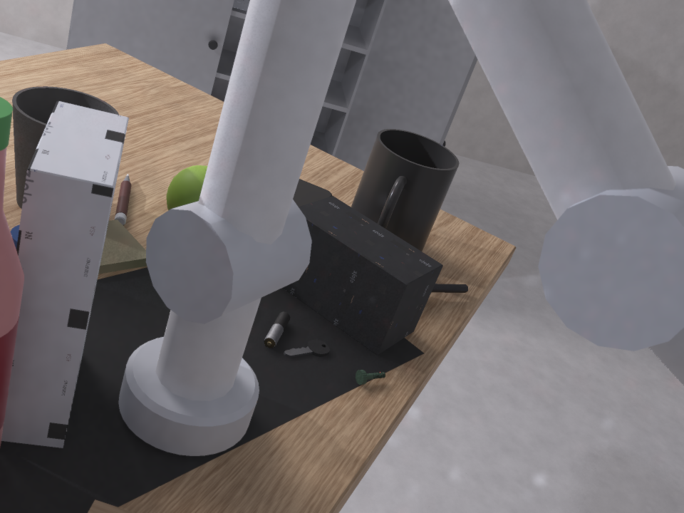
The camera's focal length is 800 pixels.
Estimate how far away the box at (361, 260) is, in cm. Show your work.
True span ~ 9.7 cm
Edges: (325, 318), (382, 227)
Span in the image = sqrt((382 - 325)**2 + (318 - 227)**2) = 107 px
Depth = focal length * true span / span in the image = 800 * 9.7 / 107 = 72.5 cm
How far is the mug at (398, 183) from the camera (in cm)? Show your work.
True span ~ 8.9 cm
Edges: (365, 169), (443, 202)
Span in the image = sqrt((443 - 365)**2 + (202 - 169)**2) = 85 px
Depth = focal length * true span / span in the image = 800 * 8.9 / 85 = 83.8 cm
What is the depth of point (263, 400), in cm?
60.3
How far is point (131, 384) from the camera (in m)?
0.53
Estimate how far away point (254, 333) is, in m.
0.67
